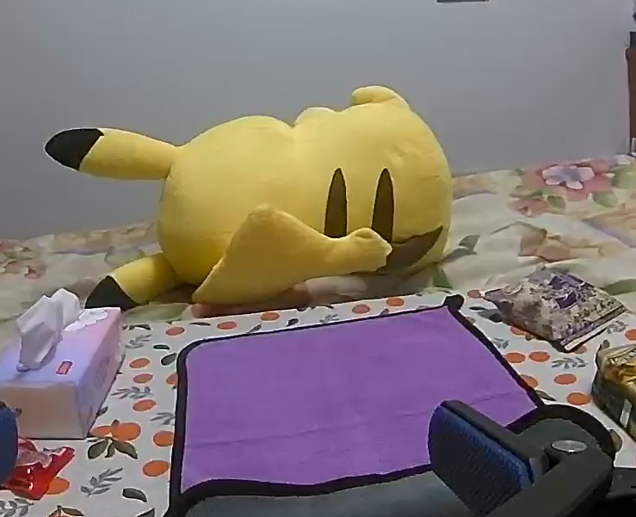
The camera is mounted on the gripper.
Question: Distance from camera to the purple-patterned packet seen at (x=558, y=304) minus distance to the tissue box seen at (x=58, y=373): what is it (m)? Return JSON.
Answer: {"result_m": 0.137}

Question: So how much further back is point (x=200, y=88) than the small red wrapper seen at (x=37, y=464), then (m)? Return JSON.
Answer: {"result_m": 1.324}

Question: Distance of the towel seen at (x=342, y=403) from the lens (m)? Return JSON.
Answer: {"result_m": 0.521}

